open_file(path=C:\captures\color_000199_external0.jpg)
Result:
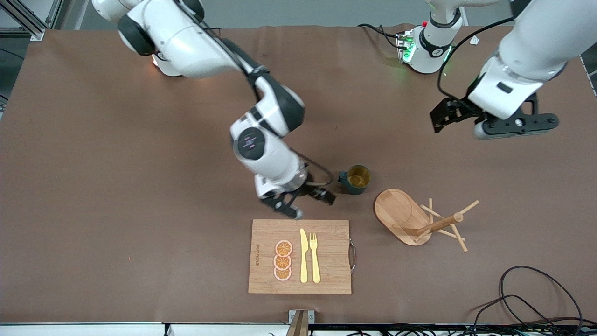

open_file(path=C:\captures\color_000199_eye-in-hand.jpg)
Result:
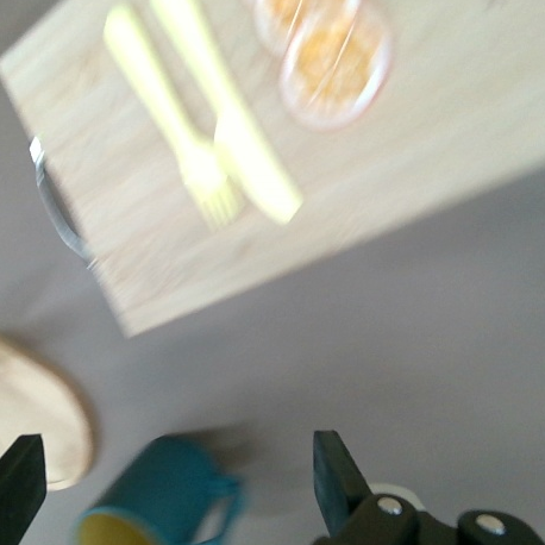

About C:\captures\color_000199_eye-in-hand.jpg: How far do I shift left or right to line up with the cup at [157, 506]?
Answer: My estimate is 24mm left.
